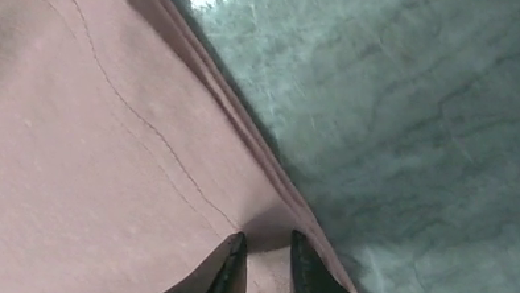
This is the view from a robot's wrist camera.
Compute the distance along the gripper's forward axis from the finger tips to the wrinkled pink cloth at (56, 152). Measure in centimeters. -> 2.7 cm
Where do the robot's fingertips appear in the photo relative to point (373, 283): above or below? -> above
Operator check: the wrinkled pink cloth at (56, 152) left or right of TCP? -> left
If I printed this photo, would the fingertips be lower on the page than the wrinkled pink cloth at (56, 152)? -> yes
